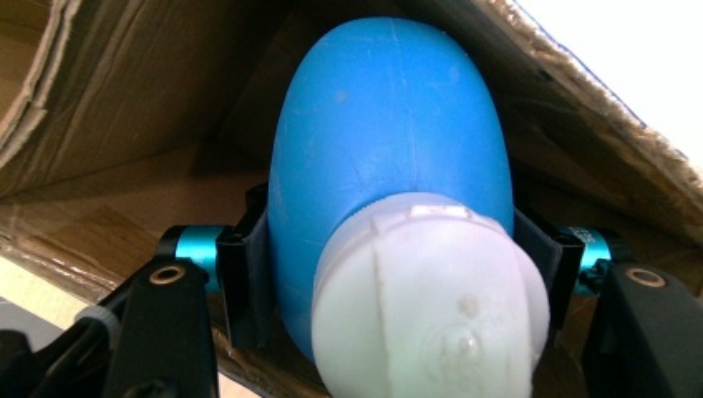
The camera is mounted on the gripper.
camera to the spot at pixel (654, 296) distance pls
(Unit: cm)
6.5 cm

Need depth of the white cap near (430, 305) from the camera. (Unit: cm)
5.2 cm

